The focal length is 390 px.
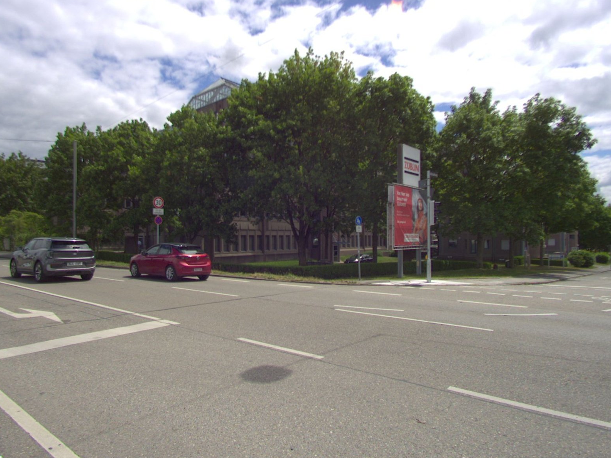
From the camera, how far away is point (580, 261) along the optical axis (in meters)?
45.6

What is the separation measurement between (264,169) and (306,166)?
187 inches

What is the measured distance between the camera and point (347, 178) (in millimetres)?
24189

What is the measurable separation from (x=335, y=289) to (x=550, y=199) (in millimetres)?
16614

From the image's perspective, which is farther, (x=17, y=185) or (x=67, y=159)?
(x=17, y=185)

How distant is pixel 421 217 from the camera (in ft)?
72.5

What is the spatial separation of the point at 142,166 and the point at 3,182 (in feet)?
132

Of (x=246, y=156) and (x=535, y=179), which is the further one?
(x=246, y=156)

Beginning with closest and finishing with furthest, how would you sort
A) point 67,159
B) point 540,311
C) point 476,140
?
1. point 540,311
2. point 476,140
3. point 67,159

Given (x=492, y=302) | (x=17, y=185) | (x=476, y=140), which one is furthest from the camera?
(x=17, y=185)

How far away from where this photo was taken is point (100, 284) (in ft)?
43.1

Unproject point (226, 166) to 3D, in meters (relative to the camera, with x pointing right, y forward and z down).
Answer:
(-5.48, 26.54, -4.14)

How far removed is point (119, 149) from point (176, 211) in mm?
9158

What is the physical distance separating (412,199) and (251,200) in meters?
10.2

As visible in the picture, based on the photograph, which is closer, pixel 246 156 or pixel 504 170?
pixel 504 170

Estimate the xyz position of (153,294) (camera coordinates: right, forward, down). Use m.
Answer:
(-4.18, 10.41, 1.76)

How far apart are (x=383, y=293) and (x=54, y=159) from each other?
34657mm

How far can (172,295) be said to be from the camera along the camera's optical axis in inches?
415

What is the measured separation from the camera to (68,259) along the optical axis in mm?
11736

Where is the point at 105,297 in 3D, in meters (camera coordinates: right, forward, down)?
(-5.25, 9.87, 1.76)

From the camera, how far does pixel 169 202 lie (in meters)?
26.8

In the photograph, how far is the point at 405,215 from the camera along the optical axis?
2061cm

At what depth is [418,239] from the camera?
21.8 meters
